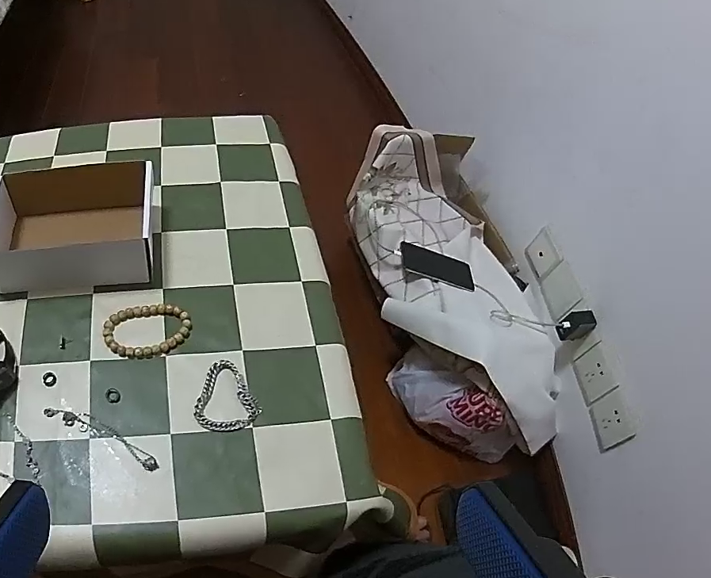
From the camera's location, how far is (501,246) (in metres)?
1.033

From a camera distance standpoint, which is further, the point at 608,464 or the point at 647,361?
the point at 608,464

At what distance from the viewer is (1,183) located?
0.426 meters

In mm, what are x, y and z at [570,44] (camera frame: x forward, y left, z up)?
(797, -435, 471)

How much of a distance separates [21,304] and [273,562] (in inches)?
14.84

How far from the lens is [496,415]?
2.597 feet

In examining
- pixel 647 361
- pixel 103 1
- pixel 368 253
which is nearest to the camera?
pixel 647 361

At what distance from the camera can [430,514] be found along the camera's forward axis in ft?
2.803

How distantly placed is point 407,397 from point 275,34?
61.13 inches

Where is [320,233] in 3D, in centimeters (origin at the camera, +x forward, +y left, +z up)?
(118.4, 8.2, 13.5)

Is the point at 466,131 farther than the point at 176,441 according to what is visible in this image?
Yes

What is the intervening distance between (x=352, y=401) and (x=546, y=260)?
2.094 ft

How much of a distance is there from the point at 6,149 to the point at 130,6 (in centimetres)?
166.1

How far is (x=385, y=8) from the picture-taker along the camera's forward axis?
1.456 m

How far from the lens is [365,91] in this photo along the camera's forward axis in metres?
1.649

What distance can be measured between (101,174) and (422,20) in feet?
3.717

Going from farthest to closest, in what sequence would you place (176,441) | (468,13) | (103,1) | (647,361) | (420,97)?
(103,1), (420,97), (468,13), (647,361), (176,441)

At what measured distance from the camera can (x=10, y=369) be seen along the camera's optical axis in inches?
14.49

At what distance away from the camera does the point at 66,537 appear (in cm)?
31.4

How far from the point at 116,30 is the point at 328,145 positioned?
1.046 metres

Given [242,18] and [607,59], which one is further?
[242,18]

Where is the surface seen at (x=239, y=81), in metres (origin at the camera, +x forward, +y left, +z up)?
(1.502, 0.354, 0.704)

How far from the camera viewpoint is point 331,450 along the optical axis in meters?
0.432
